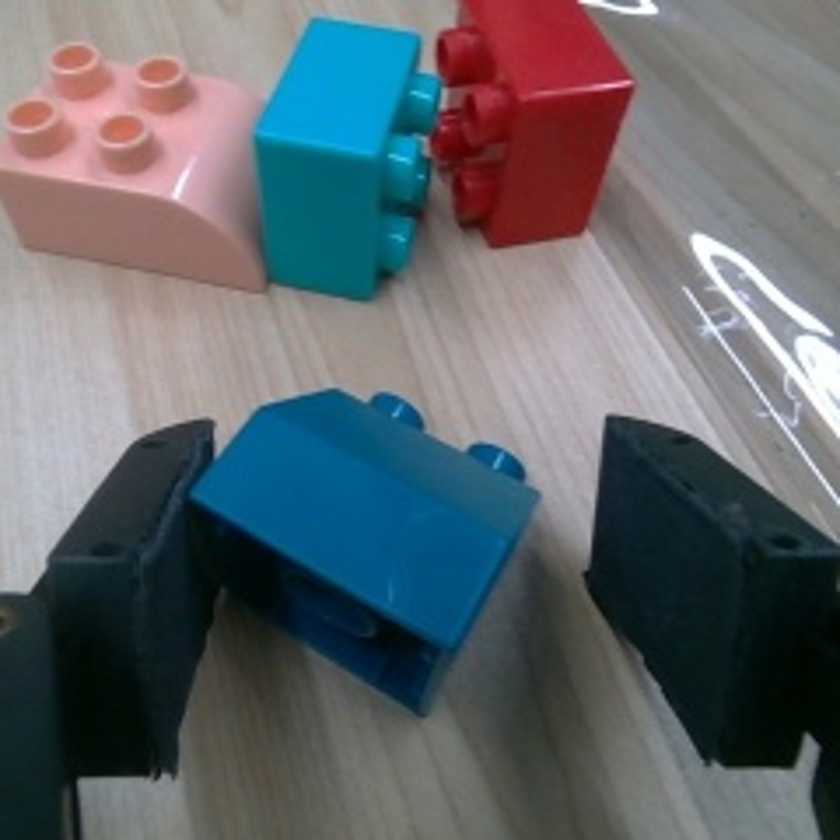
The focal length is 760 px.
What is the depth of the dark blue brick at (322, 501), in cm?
7.8
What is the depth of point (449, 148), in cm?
13.2
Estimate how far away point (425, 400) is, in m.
0.123
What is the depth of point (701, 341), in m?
0.129
